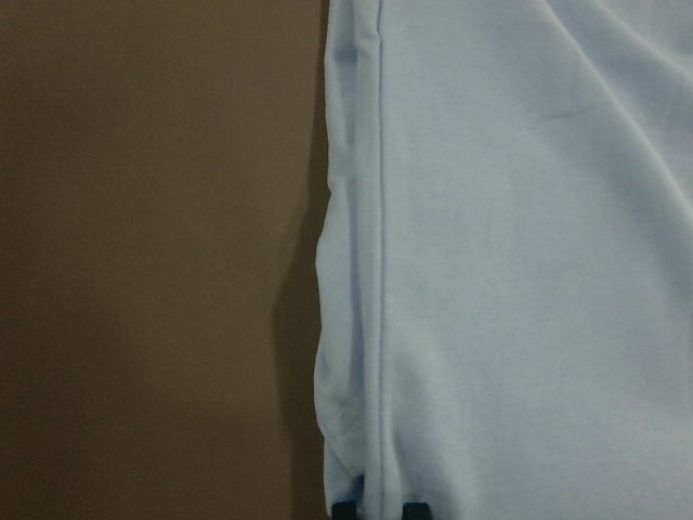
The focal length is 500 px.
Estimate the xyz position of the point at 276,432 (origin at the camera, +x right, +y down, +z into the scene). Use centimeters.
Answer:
(-2.3, 5.5, 16.3)

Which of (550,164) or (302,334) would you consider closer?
(302,334)

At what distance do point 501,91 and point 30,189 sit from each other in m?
0.176

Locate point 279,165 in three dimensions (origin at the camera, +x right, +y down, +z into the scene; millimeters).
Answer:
(-24, -35, 181)

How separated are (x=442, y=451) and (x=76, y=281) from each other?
13.0cm

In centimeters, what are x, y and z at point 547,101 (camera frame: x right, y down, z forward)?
(8.2, -6.6, 20.6)

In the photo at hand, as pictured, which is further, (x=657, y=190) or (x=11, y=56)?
(x=657, y=190)

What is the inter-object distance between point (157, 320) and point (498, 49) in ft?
0.552

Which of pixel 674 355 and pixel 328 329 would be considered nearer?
pixel 328 329

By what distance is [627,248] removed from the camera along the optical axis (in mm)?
200

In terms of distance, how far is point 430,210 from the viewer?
183mm

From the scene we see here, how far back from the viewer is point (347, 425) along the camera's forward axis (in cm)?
16.1

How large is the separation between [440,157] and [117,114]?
4.57 inches

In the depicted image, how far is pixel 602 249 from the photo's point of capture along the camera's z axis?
0.650 ft

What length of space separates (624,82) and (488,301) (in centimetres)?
12.0

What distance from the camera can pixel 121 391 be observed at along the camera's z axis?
0.514 feet

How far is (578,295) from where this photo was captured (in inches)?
7.58

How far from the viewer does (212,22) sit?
188 millimetres

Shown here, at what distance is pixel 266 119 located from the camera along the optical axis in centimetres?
18.4

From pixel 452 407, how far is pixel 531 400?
0.031 metres

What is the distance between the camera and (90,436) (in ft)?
0.500
